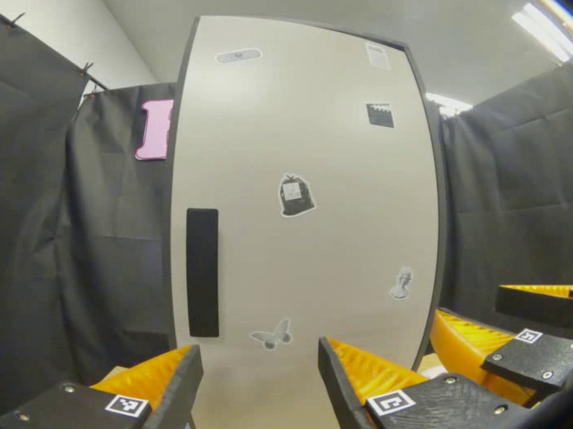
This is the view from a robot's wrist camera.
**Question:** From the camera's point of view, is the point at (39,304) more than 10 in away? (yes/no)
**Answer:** yes

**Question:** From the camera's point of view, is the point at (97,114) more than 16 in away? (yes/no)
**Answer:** yes

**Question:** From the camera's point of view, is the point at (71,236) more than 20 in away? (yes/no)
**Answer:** yes

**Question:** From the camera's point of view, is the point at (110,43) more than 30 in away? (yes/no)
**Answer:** yes

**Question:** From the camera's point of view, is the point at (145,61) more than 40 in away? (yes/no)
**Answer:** yes

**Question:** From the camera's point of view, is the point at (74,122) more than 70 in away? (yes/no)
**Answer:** no

